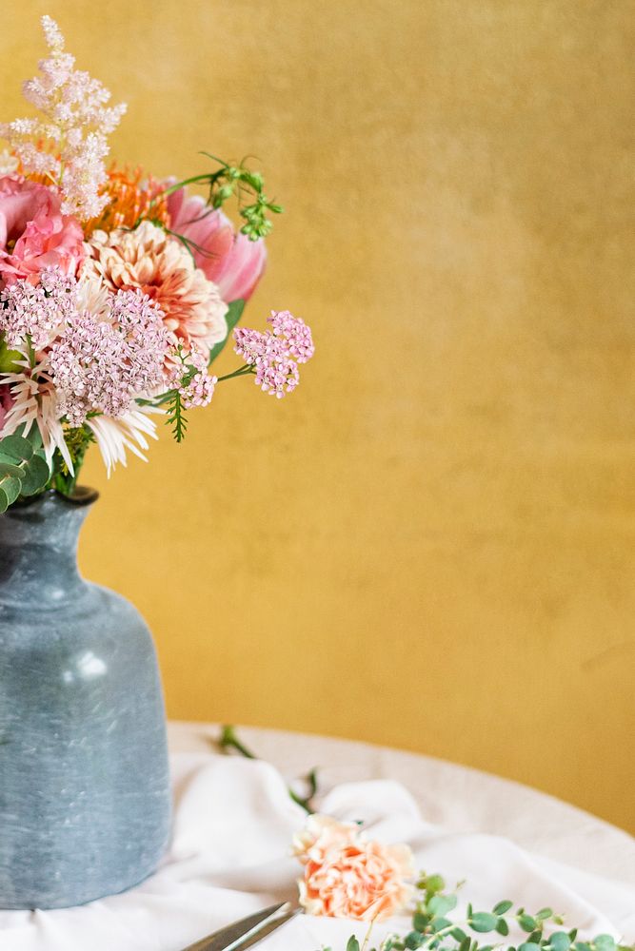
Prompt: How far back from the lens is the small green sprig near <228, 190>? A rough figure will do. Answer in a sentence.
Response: The small green sprig near <228, 190> has a depth from the camera of 0.86 meters.

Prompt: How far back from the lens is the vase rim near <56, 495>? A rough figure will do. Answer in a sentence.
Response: The vase rim near <56, 495> has a depth from the camera of 0.85 meters.

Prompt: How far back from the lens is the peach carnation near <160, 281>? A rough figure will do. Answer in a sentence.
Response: The peach carnation near <160, 281> has a depth from the camera of 0.78 meters.

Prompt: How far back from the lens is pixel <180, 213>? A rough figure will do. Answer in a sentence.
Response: Pixel <180, 213> has a depth from the camera of 0.87 meters.

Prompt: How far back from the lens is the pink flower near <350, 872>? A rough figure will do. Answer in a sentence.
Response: The pink flower near <350, 872> has a depth from the camera of 0.84 meters.

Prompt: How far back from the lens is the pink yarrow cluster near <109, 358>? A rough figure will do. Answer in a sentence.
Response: The pink yarrow cluster near <109, 358> has a depth from the camera of 0.73 meters.

